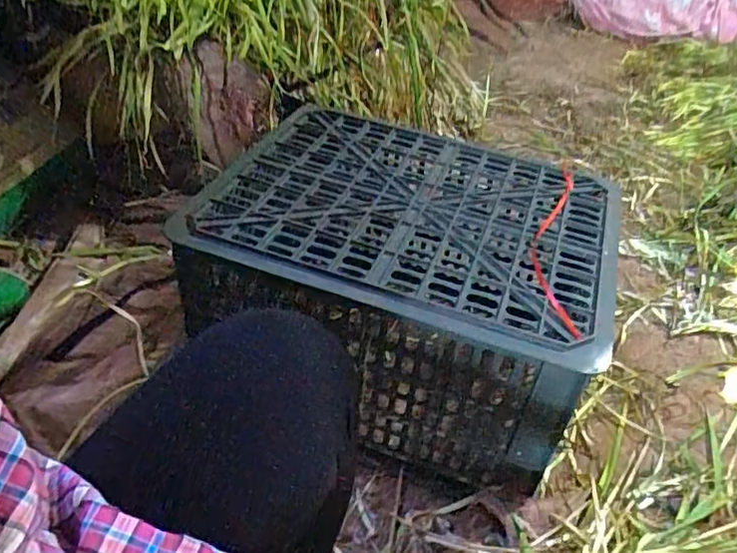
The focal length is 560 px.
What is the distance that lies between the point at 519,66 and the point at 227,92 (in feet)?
3.951

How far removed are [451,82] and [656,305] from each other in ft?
2.178

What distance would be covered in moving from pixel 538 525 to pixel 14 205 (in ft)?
3.148

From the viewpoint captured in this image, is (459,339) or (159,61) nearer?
(459,339)

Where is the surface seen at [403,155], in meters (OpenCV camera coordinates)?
(0.049, -0.169, 0.779)

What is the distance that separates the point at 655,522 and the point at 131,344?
2.567 feet

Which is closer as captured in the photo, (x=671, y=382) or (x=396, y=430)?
(x=396, y=430)

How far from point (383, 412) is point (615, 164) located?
39.54 inches

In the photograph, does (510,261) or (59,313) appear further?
(59,313)

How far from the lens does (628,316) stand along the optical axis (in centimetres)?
100.4

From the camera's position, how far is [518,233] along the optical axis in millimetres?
673

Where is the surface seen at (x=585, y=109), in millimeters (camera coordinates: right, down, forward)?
(651, -499, 1640)

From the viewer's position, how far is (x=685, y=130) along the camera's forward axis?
5.153 feet

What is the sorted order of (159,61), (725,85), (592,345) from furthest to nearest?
(725,85), (159,61), (592,345)

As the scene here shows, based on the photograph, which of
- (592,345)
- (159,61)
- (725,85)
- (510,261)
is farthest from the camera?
(725,85)

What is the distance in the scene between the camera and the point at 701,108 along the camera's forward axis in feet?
5.348

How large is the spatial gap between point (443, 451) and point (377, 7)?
0.725 m

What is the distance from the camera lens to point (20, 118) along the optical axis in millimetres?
930

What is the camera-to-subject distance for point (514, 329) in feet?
1.817

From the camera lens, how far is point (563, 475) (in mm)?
752

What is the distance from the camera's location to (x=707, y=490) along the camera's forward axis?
0.730 meters

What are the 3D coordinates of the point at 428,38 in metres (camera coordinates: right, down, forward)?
(0.126, -0.497, 1.165)

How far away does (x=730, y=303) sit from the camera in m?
1.009
